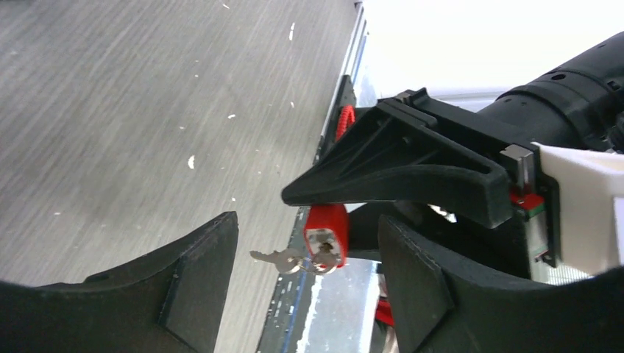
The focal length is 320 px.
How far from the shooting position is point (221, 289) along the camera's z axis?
0.120m

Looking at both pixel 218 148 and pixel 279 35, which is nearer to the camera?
pixel 218 148

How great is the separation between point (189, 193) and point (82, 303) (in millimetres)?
207

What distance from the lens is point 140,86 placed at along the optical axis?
205 millimetres

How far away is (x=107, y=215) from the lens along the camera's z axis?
187 millimetres

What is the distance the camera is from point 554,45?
63.9 centimetres

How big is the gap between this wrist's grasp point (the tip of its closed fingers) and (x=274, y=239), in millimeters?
232

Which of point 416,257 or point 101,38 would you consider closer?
point 416,257

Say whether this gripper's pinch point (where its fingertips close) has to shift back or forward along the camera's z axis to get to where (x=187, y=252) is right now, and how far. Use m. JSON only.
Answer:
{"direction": "back", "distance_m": 0.058}

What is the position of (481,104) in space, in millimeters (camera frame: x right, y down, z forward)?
(410, -177, 764)

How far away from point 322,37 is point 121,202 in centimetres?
39.4

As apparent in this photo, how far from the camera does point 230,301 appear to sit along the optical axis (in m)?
0.297

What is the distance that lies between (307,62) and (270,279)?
289 millimetres

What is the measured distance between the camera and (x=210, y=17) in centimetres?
26.1

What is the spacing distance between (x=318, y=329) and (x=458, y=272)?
18.65 inches

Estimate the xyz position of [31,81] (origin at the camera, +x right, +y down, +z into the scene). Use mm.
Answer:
(-135, -46, 151)

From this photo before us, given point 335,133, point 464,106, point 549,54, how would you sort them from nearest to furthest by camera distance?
point 335,133 → point 549,54 → point 464,106

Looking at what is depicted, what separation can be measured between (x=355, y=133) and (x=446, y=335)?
0.441 feet

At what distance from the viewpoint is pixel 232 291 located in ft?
0.979

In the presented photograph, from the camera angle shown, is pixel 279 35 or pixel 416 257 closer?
pixel 416 257

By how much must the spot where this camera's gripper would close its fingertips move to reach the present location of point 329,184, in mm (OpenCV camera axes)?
(13, -14, 25)

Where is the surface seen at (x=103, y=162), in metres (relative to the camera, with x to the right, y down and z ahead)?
(-0.122, -0.008, 0.184)

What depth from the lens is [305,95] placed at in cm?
43.6

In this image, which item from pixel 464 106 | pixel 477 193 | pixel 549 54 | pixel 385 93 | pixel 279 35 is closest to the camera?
pixel 477 193

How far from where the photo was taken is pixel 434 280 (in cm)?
7.8

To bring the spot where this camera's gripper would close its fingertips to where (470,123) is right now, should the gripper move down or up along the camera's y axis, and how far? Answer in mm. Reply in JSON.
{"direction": "up", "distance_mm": 42}

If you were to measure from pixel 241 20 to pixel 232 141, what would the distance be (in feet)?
0.381
